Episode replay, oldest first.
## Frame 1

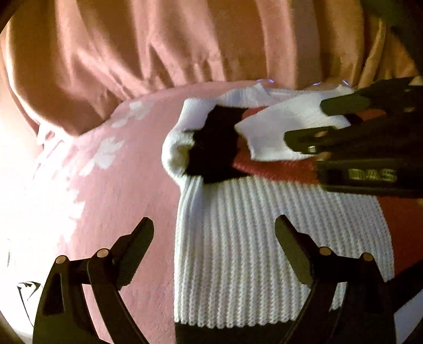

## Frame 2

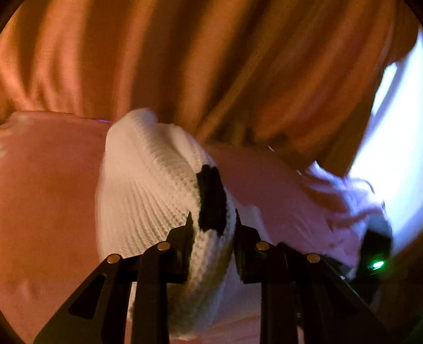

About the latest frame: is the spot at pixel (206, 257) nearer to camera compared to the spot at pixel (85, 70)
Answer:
yes
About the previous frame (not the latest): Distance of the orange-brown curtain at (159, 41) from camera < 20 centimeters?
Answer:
no
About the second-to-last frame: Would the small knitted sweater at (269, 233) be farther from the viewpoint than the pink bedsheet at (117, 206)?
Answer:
no
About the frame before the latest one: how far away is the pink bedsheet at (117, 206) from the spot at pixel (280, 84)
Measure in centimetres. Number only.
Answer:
39.3
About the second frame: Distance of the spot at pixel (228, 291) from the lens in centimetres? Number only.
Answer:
22.3
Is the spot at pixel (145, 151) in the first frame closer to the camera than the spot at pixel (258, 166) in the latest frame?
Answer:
yes
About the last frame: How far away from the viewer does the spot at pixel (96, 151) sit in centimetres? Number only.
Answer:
32.0
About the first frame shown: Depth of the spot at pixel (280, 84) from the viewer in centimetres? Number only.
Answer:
32.5
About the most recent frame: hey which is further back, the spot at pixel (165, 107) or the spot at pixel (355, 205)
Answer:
spot at pixel (355, 205)
